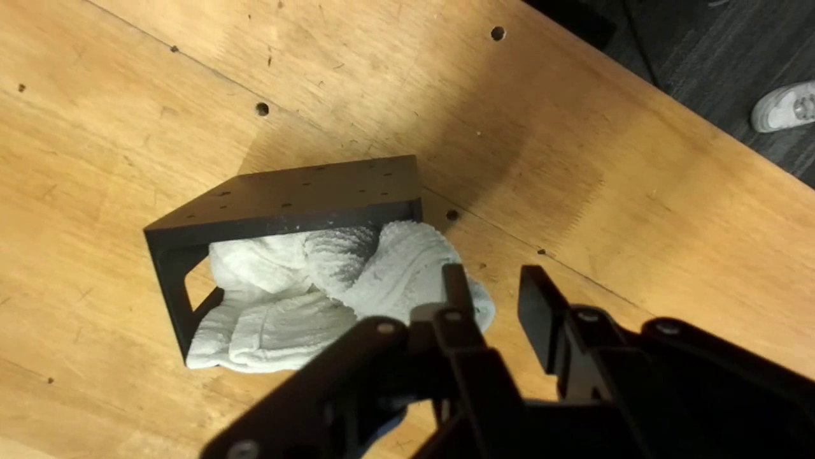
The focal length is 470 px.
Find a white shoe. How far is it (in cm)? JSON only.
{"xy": [787, 110], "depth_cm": 112.6}
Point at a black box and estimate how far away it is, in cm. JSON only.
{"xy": [325, 192], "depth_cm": 25.3}
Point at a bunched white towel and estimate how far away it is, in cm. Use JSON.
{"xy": [343, 287], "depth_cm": 22.3}
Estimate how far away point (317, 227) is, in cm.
21.9
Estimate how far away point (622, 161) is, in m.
0.346
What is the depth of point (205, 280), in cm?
37.4
